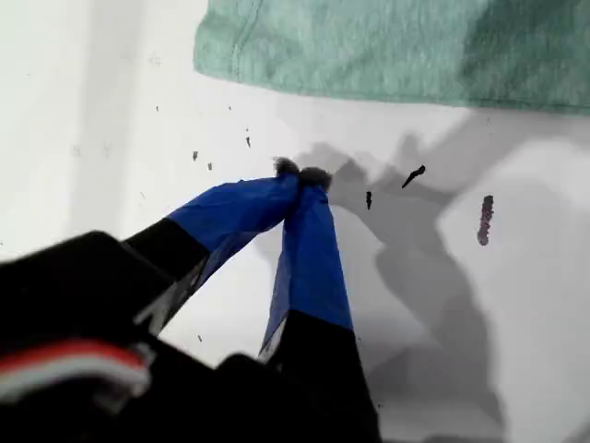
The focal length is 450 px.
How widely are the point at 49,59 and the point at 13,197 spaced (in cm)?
9.8

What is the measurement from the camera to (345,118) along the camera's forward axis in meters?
0.176

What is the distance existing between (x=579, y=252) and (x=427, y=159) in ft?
0.190

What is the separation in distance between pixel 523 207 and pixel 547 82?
41 mm

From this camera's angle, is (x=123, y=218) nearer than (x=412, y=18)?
No

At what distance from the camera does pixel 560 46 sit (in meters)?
0.138

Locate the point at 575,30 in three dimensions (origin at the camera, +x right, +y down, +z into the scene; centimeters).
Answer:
(8.4, -5.7, 13.5)

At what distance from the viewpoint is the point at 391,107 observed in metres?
0.167

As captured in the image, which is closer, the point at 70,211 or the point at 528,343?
the point at 528,343

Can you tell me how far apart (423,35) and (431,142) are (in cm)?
3.6

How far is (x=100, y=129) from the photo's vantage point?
239mm

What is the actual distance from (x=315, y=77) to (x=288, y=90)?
1.3 centimetres

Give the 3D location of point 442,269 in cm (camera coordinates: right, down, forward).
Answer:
(5.7, 1.8, 17.3)

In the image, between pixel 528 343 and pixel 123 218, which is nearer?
pixel 528 343

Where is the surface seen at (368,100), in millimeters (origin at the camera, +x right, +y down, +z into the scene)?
(28, -46, 169)

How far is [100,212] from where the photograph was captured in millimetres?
257

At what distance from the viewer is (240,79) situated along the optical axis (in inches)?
7.33

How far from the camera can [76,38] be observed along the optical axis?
23.1cm

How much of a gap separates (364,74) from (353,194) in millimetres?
46

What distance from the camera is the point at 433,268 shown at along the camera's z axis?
0.174 m

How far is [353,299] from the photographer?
194mm
